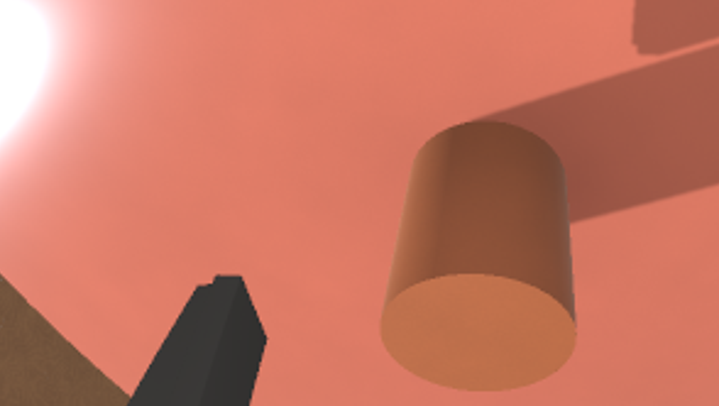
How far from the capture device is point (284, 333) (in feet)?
0.755

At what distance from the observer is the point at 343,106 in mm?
161

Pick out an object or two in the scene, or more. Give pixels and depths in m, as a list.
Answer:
- cylinder (483, 262): 0.121 m

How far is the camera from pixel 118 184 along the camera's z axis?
0.196 metres

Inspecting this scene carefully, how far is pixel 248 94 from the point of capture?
0.164 meters

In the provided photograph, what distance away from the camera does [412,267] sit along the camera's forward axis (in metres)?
0.129
